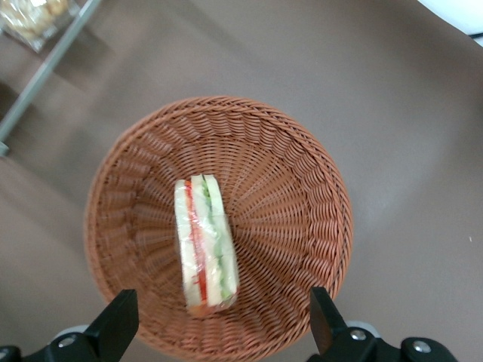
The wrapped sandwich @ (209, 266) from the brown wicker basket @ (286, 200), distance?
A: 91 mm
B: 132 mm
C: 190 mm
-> B
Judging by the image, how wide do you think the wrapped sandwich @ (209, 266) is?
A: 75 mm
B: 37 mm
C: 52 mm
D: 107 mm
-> C
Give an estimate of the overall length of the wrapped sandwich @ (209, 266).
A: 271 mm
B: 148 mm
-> B
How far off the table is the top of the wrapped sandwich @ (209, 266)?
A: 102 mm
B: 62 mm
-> A
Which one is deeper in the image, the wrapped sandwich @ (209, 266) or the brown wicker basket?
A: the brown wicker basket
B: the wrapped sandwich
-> A
